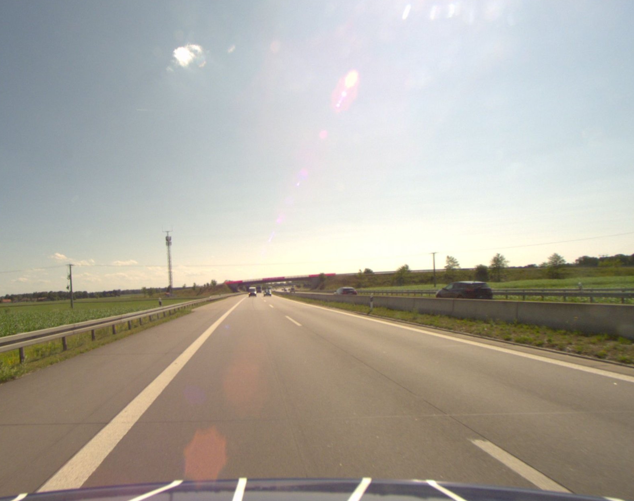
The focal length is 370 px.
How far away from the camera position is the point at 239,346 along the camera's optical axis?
10336 millimetres

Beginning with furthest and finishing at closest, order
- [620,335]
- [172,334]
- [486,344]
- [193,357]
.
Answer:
[172,334]
[486,344]
[620,335]
[193,357]

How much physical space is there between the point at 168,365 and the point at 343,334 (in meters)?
6.93

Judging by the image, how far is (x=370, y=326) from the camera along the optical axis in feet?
51.1

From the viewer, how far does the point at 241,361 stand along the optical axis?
8.18 m

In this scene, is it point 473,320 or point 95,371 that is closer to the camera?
point 95,371

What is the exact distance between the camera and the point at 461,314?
15.3 metres

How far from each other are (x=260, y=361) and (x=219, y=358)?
1126 mm

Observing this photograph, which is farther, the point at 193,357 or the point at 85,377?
the point at 193,357

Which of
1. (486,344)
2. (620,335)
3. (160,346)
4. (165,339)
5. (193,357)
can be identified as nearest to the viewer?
(193,357)

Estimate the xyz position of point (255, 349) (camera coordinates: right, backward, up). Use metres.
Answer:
(-1.77, -9.95, -2.76)

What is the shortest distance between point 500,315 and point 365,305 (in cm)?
1302

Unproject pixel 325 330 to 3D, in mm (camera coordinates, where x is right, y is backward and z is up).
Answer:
(236, -14327, -3102)

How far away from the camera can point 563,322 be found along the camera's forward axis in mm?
10897

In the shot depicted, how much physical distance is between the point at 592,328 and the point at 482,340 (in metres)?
2.42

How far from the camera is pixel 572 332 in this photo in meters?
10.5

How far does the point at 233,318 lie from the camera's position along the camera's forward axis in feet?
67.4

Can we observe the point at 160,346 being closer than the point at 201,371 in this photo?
No

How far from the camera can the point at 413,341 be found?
11.4 metres

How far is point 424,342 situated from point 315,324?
20.4ft

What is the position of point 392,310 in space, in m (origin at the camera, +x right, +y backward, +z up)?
(3.95, -21.48, -3.41)

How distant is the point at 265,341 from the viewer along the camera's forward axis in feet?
37.7

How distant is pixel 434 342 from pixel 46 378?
33.4ft
